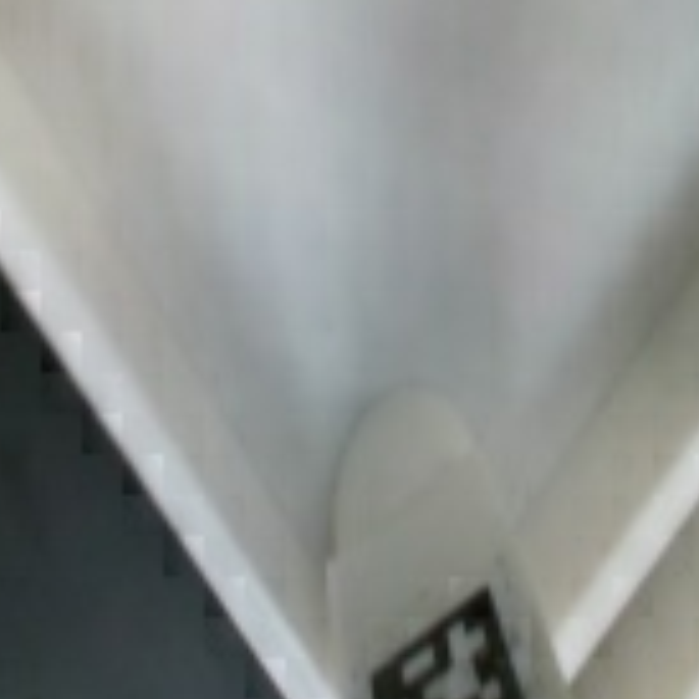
Please give distance of the point at 640,237 from the point at 318,186.
A: 0.067 meters
B: 0.130 meters
C: 0.249 meters
A

Determine whether the point at 640,237 is positioned at a distance of less than 0.1 meters from the camera.
A: No
B: Yes
A

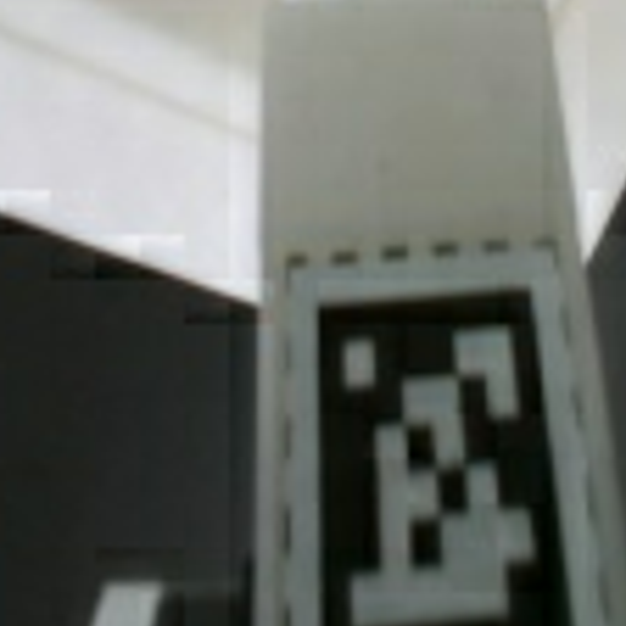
Please give distance of the point at 438,30 from the point at 153,388.
A: 0.254 meters
B: 0.136 meters
B

Determine whether the point at 215,421 is positioned at a distance of less than 0.4 meters from the camera.
A: No
B: Yes
B

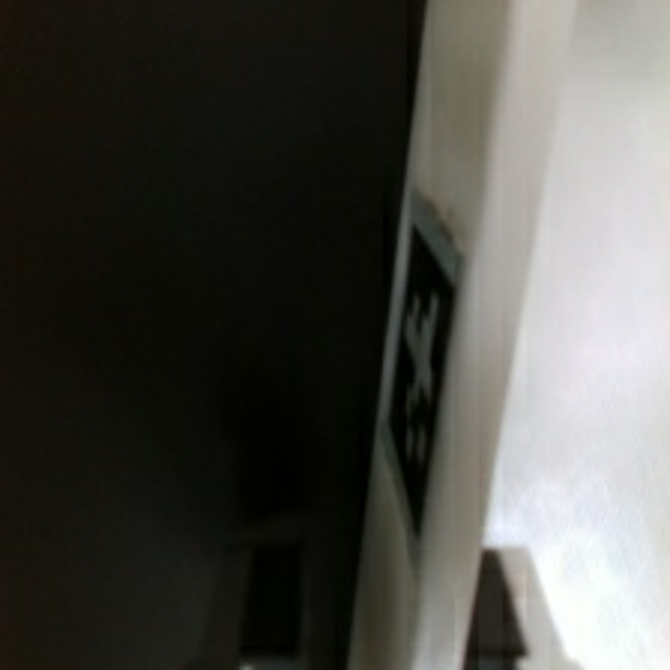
Please give distance of the point at 145,49 from the point at 545,318.
A: 0.070 meters
B: 0.129 meters
C: 0.237 meters
A

Determine whether the point at 142,270 is positioned at a distance of less than 0.037 meters from the camera.
A: Yes
B: No
B

